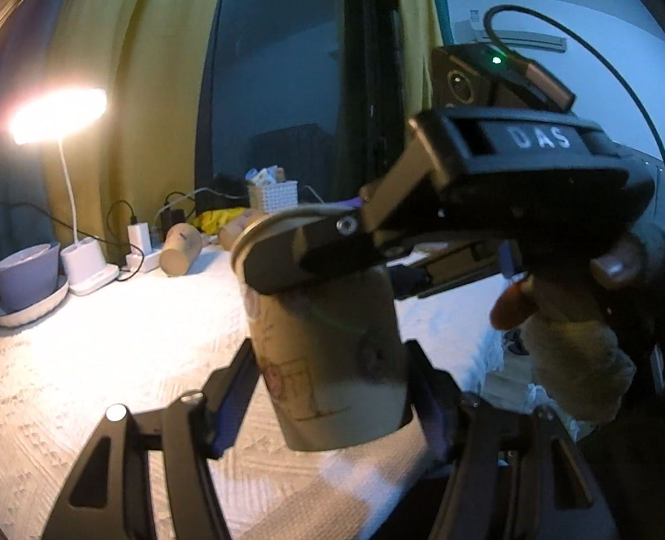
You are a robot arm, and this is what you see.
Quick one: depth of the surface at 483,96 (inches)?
About 3.4 inches
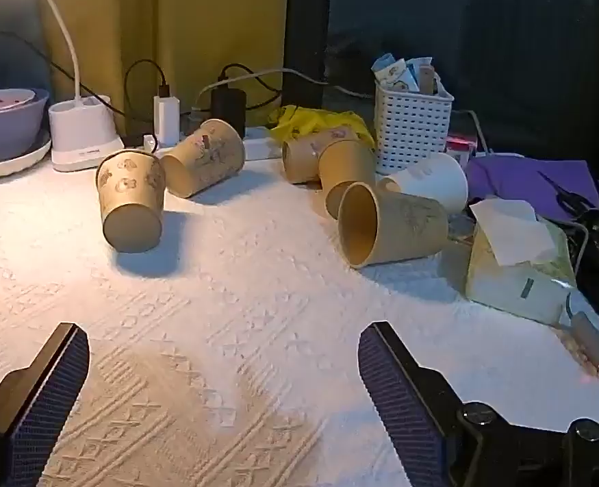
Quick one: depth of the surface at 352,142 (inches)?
About 18.2 inches
